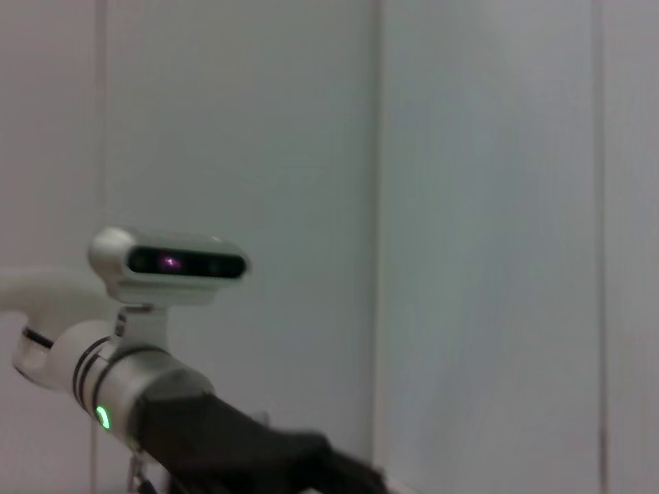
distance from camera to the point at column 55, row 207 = 69.2 centimetres.
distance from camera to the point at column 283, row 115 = 81.3 centimetres.
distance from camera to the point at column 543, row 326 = 61.7 centimetres.
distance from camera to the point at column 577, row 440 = 57.8 centimetres.
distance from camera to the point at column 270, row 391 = 81.1 centimetres.
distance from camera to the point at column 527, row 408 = 62.8 centimetres.
